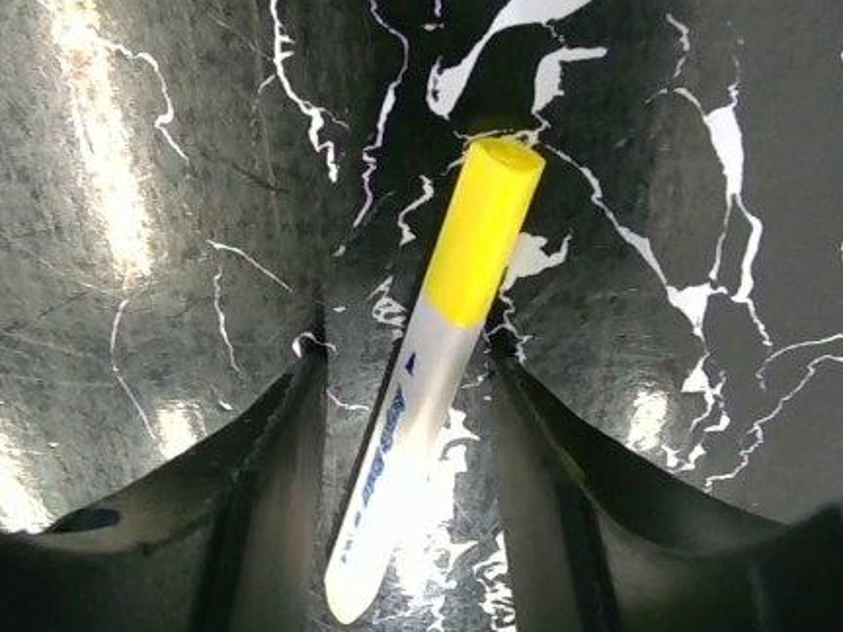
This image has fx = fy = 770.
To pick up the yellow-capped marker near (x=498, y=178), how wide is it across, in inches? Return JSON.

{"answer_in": 0.5}

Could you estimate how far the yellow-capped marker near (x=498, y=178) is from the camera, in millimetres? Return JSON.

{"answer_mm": 118}

